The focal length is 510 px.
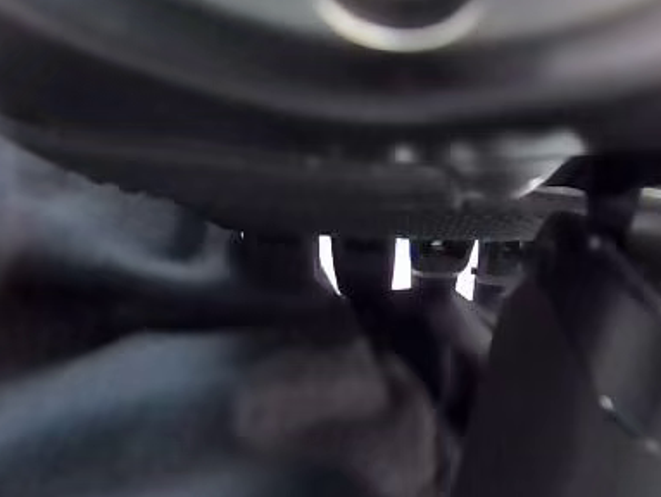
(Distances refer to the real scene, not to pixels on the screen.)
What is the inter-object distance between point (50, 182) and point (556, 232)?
10.1 cm

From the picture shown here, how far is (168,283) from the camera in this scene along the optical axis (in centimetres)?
10.8

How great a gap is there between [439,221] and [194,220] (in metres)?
0.056

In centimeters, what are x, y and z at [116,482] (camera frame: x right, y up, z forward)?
(-3.6, -4.0, 9.1)

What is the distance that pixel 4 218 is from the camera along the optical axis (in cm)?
10.6

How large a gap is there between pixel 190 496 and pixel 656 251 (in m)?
0.083

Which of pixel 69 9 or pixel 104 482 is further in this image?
pixel 104 482

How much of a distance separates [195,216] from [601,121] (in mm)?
81

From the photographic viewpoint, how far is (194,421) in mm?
95

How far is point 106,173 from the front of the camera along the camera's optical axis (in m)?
0.075

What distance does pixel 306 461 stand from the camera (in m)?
0.093

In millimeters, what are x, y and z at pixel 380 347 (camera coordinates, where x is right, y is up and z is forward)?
(10, -21, 106)

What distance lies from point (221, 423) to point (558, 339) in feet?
0.211

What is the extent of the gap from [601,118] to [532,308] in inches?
0.94

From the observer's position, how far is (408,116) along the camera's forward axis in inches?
2.27

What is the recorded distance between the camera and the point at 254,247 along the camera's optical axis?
116 mm

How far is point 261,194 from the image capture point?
7.6 cm

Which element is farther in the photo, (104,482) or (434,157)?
(104,482)

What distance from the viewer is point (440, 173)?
0.064m

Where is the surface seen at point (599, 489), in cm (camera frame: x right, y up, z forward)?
(3.0, -2.6, 5.0)
